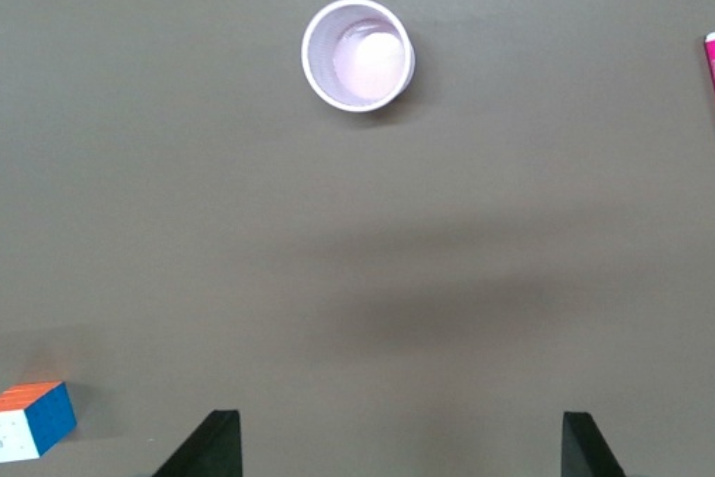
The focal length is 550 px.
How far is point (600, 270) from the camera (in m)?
0.584
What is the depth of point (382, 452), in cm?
64.4
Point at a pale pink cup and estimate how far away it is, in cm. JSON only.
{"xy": [356, 56], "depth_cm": 53.3}
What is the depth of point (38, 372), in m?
0.628
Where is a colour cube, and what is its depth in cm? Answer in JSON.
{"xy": [26, 418], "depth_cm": 57.4}
